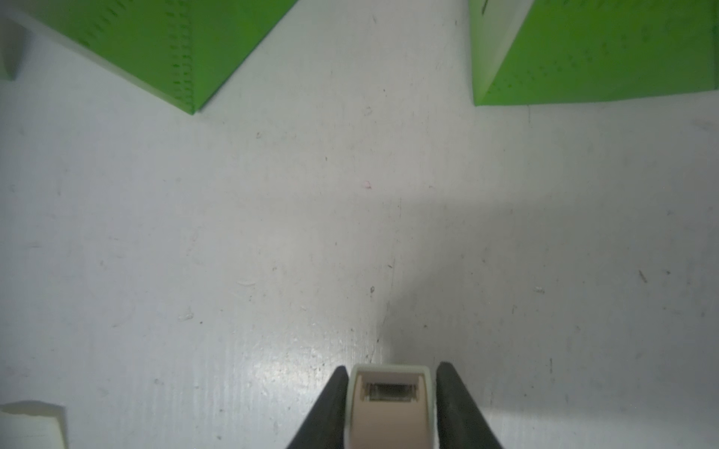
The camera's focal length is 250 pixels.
[INFO] distance camera to the surface at (226, 105) (metres): 0.123
[INFO] distance camera to the surface at (162, 259) (metres): 0.125
[INFO] distance camera to the surface at (359, 185) (metres): 0.116
[INFO] distance camera to the surface at (166, 162) (metres): 0.126
[INFO] distance camera to the surface at (244, 244) (metres): 0.121
